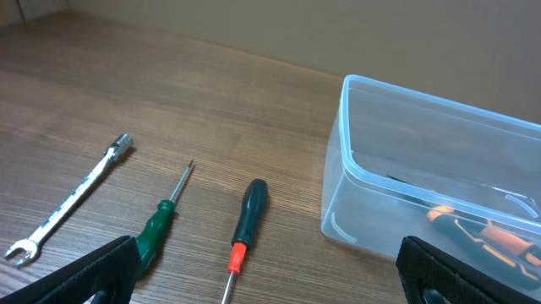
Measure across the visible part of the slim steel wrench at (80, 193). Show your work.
Actual span: about 13.5 cm
Edges: (24, 251), (132, 141)
Apparent span = sqrt((132 - 24)^2 + (251 - 141)^2) = 154 px
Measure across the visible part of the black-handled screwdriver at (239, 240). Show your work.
Actual span: about 1.8 cm
Edges: (232, 239), (252, 244)
Apparent span = sqrt((252 - 232)^2 + (244 - 239)^2) = 21 px
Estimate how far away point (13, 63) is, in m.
0.39
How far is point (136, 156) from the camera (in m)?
0.30
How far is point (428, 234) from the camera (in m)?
0.22
